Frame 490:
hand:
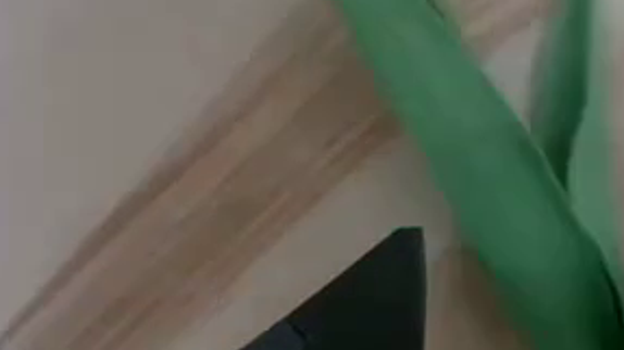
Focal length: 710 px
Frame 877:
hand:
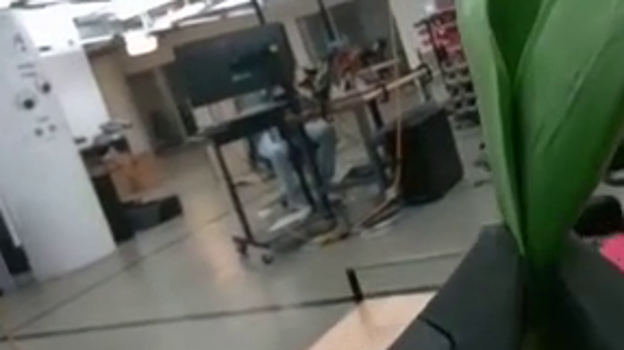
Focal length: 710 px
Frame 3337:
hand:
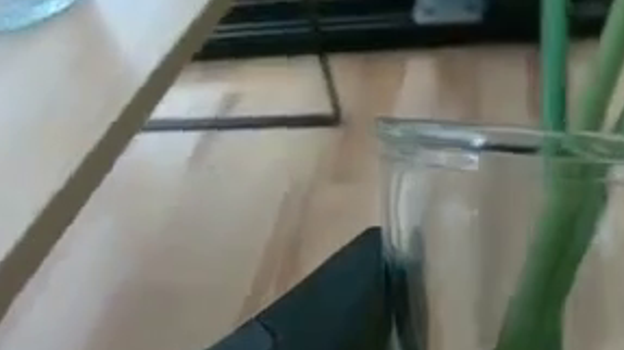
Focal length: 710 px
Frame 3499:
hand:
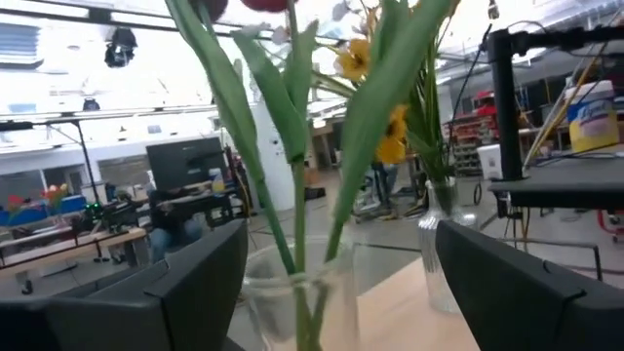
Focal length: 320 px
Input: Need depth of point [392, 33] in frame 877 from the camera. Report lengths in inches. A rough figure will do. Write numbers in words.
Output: Two hundred nine inches
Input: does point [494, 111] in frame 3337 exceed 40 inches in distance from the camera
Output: No
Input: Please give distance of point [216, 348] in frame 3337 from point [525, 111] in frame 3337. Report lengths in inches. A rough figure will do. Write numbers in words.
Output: Seventeen inches
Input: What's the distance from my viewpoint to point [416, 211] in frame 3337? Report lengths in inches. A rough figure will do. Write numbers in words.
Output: Three inches
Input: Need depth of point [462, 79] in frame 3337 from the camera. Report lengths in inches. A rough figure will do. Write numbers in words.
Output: Twenty-one inches
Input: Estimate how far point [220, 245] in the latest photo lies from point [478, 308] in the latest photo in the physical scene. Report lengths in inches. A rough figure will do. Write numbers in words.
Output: Three inches
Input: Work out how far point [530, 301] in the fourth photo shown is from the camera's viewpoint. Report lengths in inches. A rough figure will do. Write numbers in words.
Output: Three inches
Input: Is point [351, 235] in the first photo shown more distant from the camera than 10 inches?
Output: No
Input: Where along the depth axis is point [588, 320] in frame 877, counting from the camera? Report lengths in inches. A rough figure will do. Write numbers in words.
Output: Three inches
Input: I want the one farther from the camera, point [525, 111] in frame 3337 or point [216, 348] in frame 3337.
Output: Point [525, 111] in frame 3337
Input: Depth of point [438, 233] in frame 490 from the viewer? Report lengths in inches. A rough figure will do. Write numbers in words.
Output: Five inches
